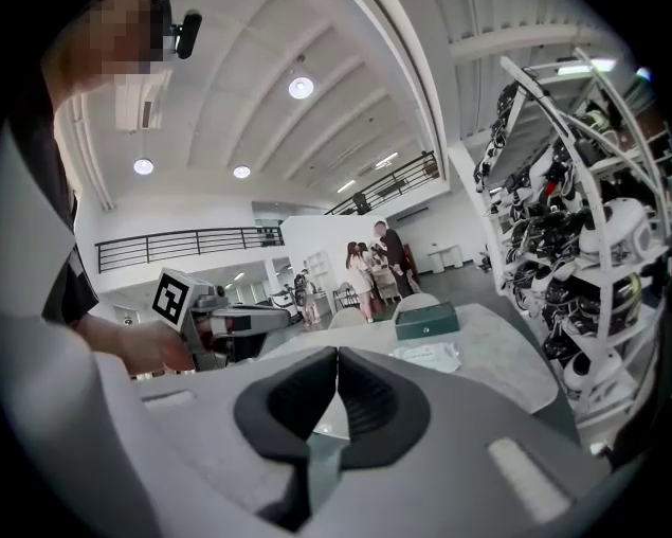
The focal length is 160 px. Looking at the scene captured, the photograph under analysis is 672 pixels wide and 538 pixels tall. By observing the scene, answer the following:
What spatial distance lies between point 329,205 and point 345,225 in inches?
195.01

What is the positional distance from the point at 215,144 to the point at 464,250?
9169mm

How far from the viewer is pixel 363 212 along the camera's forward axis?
569.0 centimetres

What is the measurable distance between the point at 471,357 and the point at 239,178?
7646 mm

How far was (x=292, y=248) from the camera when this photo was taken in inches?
225.65

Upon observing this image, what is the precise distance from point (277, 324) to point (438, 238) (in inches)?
243.54

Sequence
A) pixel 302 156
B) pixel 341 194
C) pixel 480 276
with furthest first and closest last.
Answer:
pixel 341 194 → pixel 302 156 → pixel 480 276

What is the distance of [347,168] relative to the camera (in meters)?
7.326

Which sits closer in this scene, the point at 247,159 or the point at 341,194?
the point at 247,159

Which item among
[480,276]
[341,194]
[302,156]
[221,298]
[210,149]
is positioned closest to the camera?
[221,298]

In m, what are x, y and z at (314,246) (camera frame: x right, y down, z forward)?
(-0.682, -0.733, 5.069)

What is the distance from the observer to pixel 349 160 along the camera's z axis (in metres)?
6.728

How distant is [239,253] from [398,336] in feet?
18.045

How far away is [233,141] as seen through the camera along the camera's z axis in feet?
12.838

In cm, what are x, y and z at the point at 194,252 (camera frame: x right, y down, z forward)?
(-431.6, -49.3, 390.3)

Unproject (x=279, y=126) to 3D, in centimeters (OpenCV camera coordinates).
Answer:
(-191.6, -484.6, 417.7)

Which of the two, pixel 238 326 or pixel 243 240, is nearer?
pixel 238 326

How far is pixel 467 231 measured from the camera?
441.1 centimetres

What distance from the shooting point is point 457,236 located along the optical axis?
463.0 centimetres

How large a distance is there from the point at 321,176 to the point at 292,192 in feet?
5.445

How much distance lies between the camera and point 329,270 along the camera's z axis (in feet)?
15.791

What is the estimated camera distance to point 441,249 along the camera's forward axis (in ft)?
16.181
